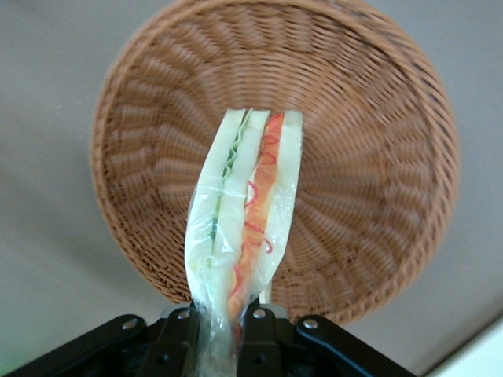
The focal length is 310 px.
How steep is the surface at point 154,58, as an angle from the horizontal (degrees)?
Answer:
~60 deg
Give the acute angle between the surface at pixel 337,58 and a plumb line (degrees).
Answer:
~25 deg
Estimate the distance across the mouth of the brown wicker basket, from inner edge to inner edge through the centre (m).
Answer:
~0.27 metres
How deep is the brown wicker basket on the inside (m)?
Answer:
~0.04 metres
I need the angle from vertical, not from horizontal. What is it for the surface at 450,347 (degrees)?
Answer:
~90 deg
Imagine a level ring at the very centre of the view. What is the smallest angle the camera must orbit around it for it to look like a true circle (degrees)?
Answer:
~20 deg
